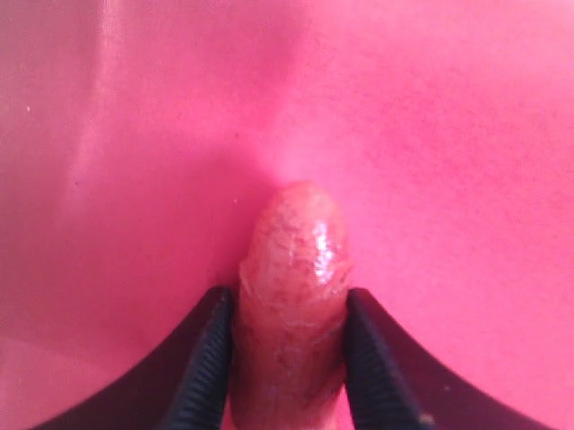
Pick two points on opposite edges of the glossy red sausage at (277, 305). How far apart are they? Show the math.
Physical size ~ 2.5 cm
Edge pixels: (239, 303), (345, 310)
Size in the image = sqrt((345 - 239)**2 + (310 - 303)**2) = 106 px
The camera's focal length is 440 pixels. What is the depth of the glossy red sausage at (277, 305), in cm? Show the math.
Distance from the camera = focal length * physical size / size in the image = 440 * 2.5 / 106 = 10.4 cm
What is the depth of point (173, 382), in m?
0.07
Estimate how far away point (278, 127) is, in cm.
11.6
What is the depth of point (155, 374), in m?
0.07
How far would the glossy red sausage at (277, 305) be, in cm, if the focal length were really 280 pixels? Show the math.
Distance from the camera = focal length * physical size / size in the image = 280 * 2.5 / 106 = 6.6 cm
